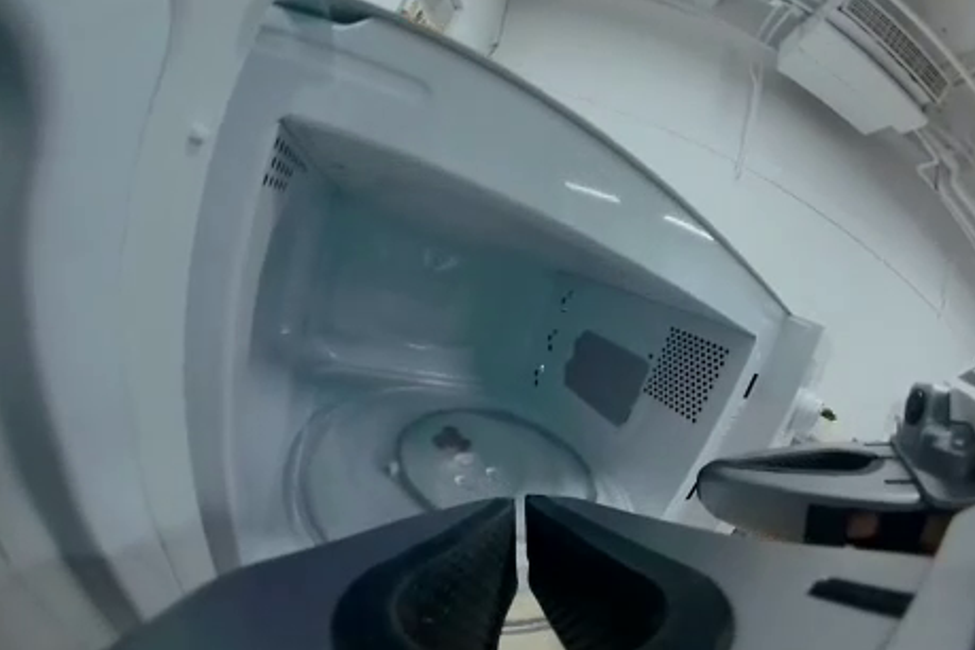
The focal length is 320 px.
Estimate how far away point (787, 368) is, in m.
0.210
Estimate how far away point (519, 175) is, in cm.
8.8
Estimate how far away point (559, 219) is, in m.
0.100
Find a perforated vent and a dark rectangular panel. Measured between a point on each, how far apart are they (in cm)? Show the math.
Perforated vent: at (685, 357), depth: about 24.9 cm
Dark rectangular panel: at (606, 377), depth: about 31.8 cm
Gap in the image plane: about 5.4 cm
Depth gap = 31.8 - 24.9 = 6.9 cm
Total distance = sqrt(gap in the image plane^2 + depth gap^2) = sqrt(5.4^2 + 6.9^2) = 8.8 cm
